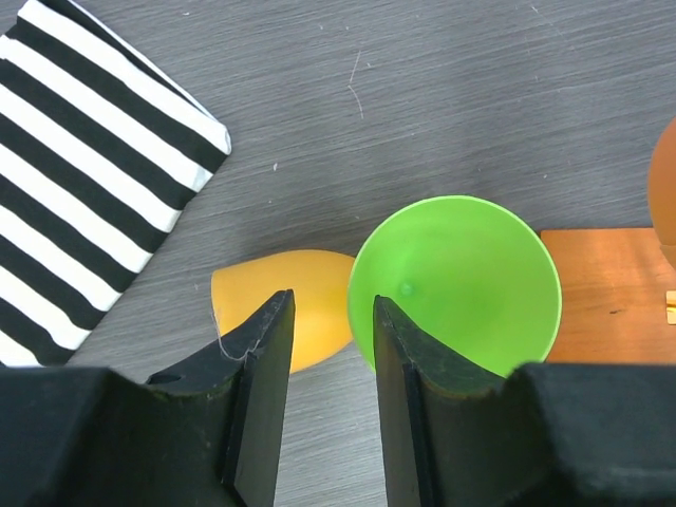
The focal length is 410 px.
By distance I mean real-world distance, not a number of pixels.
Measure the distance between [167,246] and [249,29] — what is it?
0.187m

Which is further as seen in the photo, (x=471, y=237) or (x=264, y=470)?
(x=471, y=237)

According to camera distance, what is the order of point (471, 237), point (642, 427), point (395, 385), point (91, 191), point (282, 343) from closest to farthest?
point (642, 427), point (395, 385), point (282, 343), point (471, 237), point (91, 191)

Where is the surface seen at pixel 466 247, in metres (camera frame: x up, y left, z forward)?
(0.004, -0.059, 0.189)

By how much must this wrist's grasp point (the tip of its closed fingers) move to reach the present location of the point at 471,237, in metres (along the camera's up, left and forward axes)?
(0.025, -0.062, 0.035)

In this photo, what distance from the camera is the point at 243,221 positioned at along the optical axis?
32.4 centimetres

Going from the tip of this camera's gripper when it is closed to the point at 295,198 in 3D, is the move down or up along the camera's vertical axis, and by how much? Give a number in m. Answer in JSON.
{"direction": "up", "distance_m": 0.062}

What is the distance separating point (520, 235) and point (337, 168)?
0.607ft

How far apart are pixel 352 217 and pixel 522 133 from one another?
152 millimetres

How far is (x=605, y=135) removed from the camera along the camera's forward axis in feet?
1.080

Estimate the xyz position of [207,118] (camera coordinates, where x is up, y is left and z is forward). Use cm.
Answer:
(10.1, 9.7, 30.5)

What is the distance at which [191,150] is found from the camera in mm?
303

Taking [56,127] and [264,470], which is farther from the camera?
[56,127]

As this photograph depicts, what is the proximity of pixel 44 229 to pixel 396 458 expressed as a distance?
33.1cm

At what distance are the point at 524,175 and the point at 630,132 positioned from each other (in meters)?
0.094

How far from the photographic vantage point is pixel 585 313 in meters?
0.303

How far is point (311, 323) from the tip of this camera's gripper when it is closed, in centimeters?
10.1

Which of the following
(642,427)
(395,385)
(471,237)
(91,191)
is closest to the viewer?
(642,427)

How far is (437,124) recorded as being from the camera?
329mm

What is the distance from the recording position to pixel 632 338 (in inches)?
11.92

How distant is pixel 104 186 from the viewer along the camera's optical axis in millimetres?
314

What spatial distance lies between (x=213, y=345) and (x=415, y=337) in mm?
48

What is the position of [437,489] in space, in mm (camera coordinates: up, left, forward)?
(-39, -16, 68)

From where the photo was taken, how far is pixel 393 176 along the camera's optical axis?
0.326 metres

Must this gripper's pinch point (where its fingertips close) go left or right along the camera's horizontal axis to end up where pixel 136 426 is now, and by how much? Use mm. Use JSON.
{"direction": "left", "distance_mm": 18}

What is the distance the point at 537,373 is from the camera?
37 millimetres

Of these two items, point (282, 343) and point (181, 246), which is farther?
point (181, 246)
